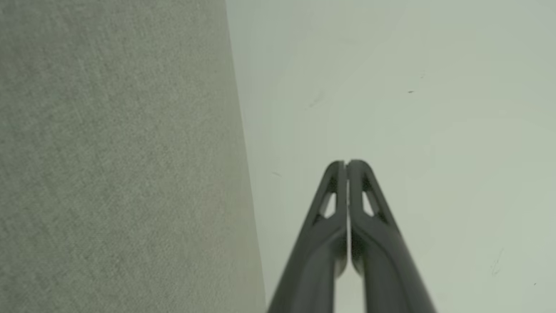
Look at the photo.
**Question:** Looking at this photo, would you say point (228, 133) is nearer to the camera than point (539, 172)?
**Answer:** Yes.

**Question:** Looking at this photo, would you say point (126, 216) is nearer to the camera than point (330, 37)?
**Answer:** Yes.

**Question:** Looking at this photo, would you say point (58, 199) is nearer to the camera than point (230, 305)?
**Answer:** Yes.

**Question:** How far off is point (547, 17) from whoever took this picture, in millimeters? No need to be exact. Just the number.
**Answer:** 396

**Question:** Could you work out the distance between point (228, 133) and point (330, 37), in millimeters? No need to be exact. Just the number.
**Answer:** 264

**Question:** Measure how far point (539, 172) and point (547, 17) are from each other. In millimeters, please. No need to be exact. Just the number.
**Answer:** 243

